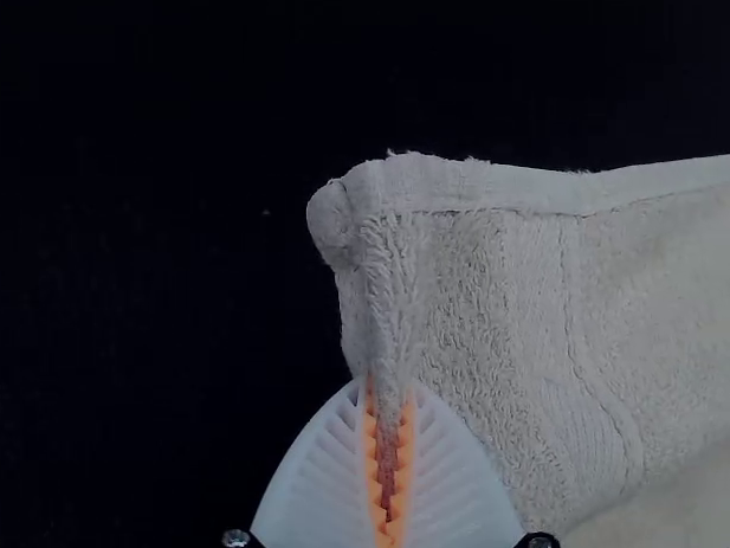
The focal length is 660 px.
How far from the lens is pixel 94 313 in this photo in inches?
9.09

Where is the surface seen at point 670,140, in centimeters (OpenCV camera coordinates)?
(18.5, -8.3, 35.3)

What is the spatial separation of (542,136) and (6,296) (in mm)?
269

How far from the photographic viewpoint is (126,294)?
23.7 centimetres

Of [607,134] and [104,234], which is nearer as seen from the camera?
[104,234]

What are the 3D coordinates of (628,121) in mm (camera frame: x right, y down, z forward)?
(155, -91, 349)

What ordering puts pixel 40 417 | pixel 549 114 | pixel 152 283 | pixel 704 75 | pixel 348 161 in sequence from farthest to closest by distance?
pixel 704 75, pixel 549 114, pixel 348 161, pixel 152 283, pixel 40 417

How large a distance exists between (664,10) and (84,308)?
1.488 ft

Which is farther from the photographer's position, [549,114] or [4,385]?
[549,114]

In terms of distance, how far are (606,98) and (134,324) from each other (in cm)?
28.7

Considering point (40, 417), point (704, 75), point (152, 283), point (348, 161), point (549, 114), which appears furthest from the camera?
point (704, 75)

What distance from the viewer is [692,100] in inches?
14.95

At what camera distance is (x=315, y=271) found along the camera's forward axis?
0.26 metres

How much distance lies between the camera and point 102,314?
0.23 metres

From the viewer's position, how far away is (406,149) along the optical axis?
29.6 cm

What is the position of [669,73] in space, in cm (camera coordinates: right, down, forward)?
(20.7, -13.9, 38.5)

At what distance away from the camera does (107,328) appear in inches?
9.05

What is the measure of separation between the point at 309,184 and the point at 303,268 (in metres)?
0.04

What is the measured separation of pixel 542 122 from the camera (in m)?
0.33

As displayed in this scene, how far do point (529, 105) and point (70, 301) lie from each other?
0.25 metres

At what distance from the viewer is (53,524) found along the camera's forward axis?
19.3cm

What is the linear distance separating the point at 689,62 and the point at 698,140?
0.08 m

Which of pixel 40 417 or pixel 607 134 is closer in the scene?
pixel 40 417
